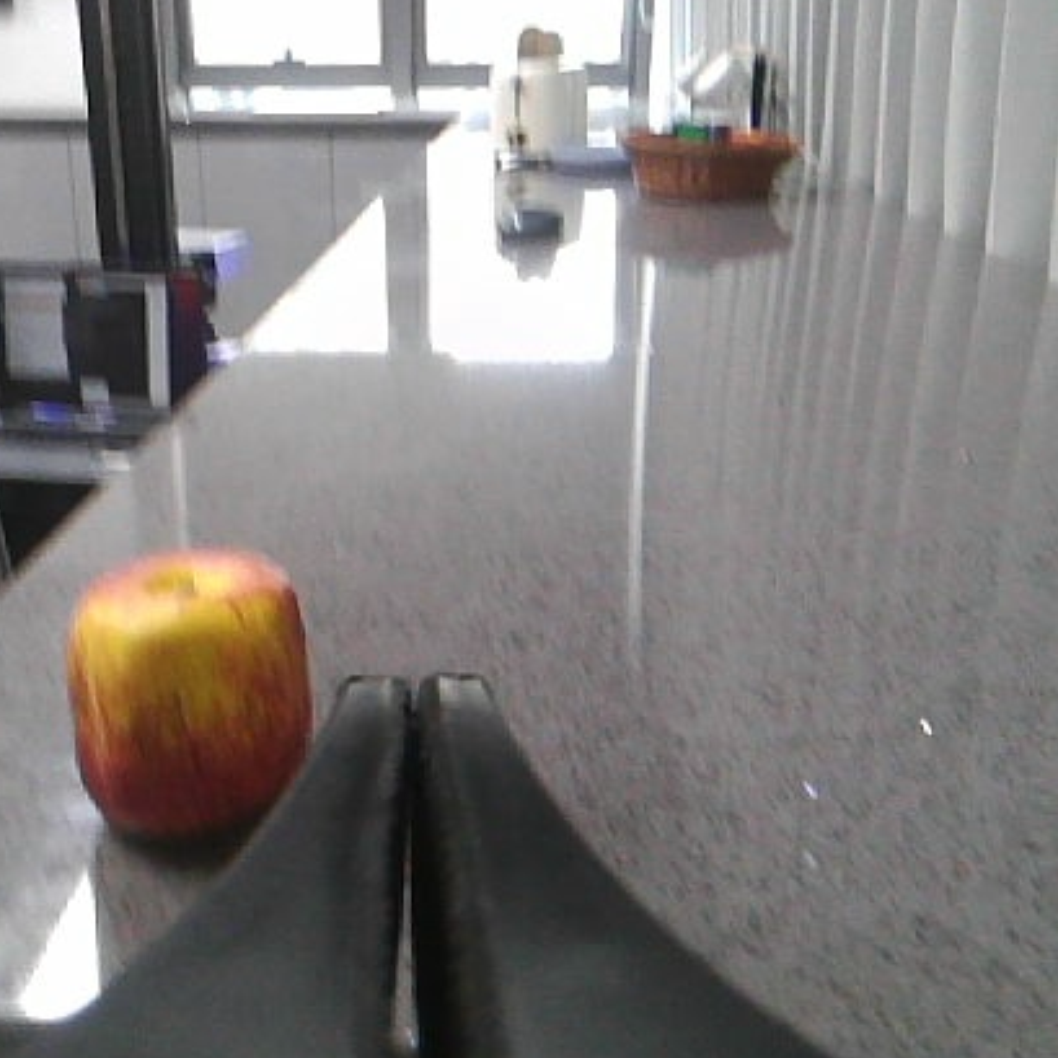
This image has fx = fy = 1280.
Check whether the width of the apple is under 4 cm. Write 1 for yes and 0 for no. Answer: 0
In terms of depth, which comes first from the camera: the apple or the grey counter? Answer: the apple
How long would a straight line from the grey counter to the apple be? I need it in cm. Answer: about 32.2 cm
